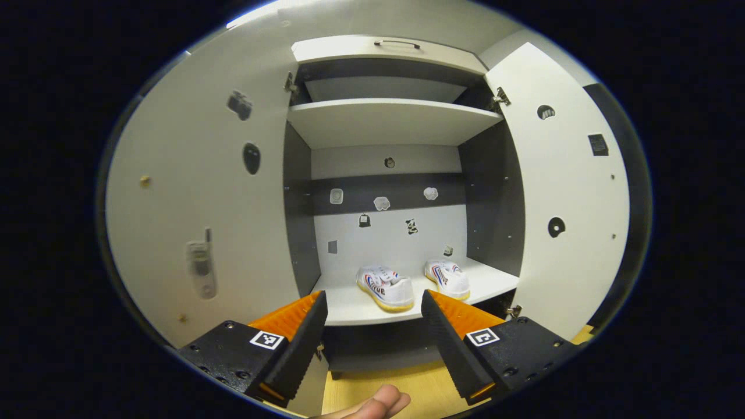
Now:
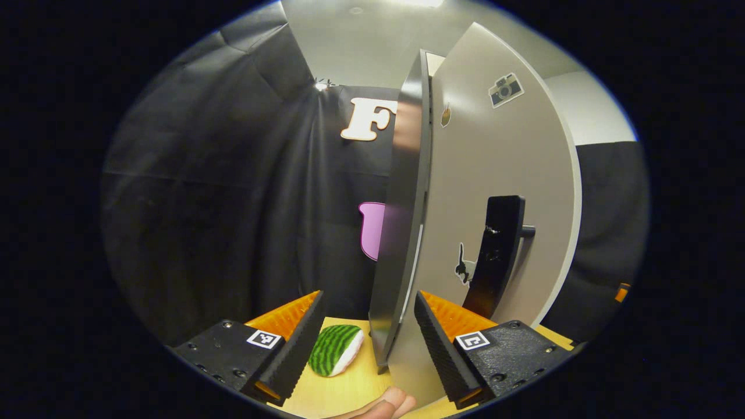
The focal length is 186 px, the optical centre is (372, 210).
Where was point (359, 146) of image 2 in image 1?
hidden
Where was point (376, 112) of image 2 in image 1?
hidden
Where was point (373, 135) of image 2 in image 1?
hidden
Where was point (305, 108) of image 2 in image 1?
hidden
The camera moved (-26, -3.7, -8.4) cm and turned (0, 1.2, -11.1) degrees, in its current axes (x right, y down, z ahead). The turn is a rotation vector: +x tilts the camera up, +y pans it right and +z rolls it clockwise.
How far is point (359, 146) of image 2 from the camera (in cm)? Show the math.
In image 1: hidden, so can't triangulate
Depth ≈ 84.0 cm
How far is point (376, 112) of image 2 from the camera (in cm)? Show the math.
In image 1: hidden, so can't triangulate
Depth ≈ 84.1 cm
